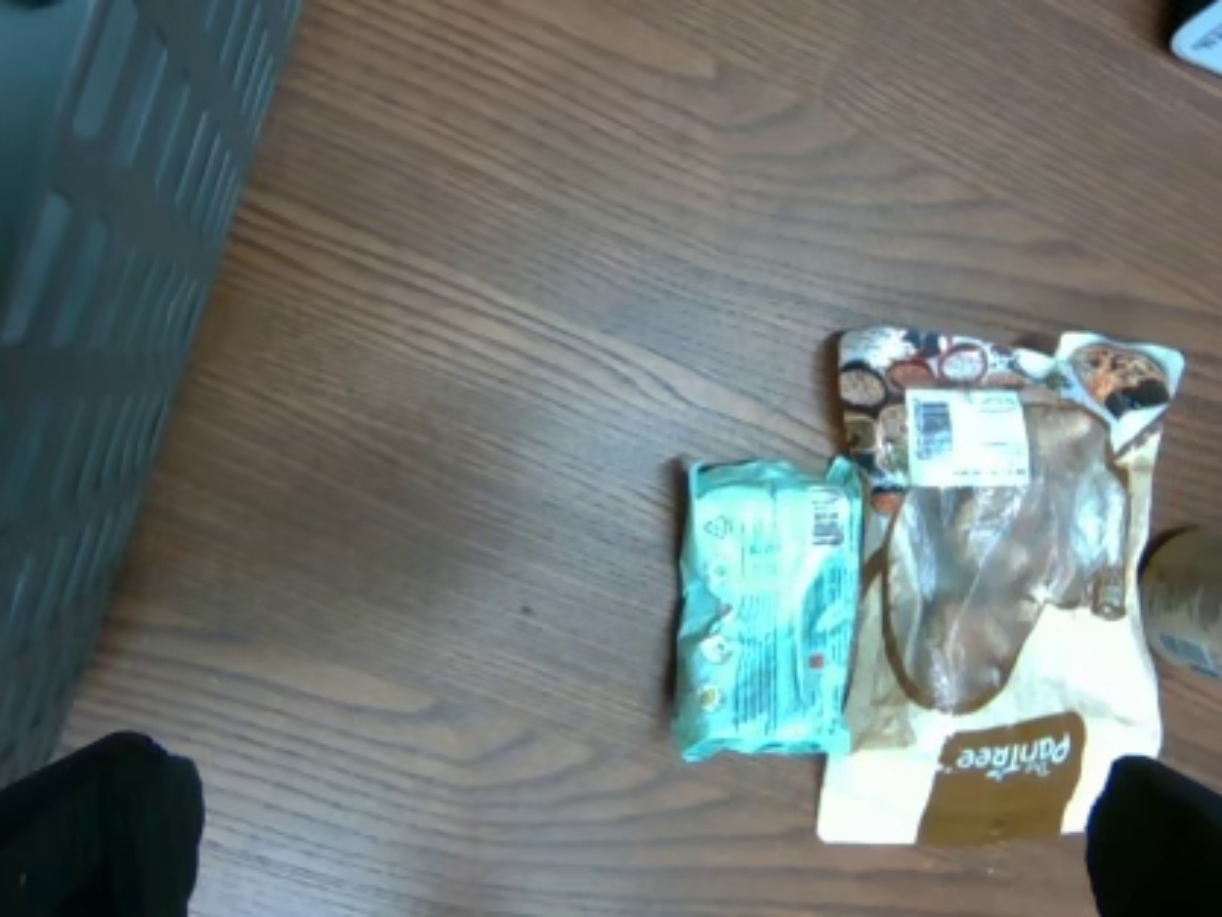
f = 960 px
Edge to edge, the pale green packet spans 6.9 centimeters.
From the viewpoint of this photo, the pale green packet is 38.2 centimeters away.
